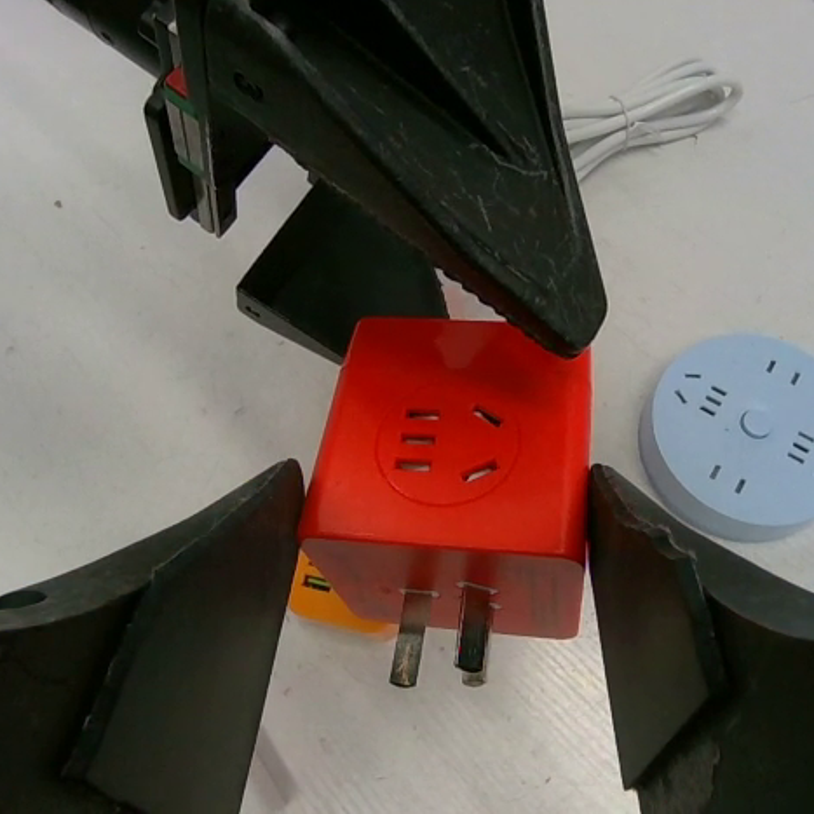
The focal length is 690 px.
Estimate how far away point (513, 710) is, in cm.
30.2
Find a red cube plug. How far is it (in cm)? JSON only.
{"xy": [448, 457], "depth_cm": 14.0}
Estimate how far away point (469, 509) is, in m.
0.13
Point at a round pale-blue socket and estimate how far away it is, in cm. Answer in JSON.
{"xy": [757, 431], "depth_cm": 32.2}
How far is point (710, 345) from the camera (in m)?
0.34
